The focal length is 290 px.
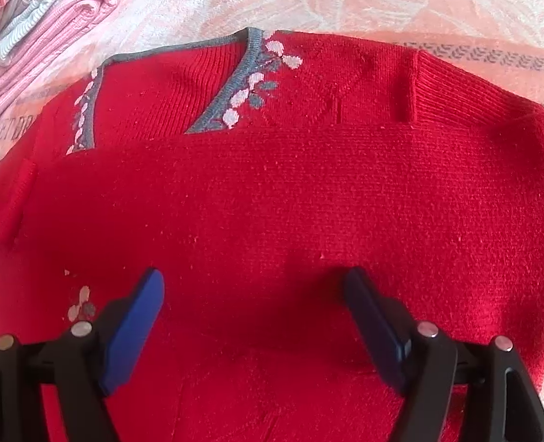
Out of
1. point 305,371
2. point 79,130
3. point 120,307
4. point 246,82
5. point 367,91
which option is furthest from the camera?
point 79,130

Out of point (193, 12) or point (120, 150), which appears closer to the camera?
point (120, 150)

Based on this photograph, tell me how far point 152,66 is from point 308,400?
25.4cm

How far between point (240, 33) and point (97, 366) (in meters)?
0.215

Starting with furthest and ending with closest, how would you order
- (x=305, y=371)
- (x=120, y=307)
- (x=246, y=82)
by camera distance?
1. (x=246, y=82)
2. (x=305, y=371)
3. (x=120, y=307)

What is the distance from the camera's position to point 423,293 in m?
0.104

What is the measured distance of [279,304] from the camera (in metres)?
0.125

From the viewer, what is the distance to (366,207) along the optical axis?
12.1 centimetres

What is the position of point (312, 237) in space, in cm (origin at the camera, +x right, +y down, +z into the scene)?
(1.7, 0.7, 12.6)

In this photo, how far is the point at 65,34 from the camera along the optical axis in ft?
0.966

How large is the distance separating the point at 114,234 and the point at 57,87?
0.284 meters

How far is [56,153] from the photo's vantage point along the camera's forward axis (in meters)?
0.222

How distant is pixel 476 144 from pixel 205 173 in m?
0.138

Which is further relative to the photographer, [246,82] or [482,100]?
[246,82]

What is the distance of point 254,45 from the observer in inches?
6.71

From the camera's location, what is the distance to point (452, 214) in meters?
0.107

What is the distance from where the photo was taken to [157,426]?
5.01 inches

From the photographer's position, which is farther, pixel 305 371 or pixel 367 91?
pixel 367 91

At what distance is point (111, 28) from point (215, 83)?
255mm

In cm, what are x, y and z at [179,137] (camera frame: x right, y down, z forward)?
(-5.6, -5.0, 16.5)

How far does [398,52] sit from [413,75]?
2.2 centimetres

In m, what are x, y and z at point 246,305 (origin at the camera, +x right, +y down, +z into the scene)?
(-0.011, 0.039, 0.130)

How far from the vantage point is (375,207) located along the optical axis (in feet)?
0.392
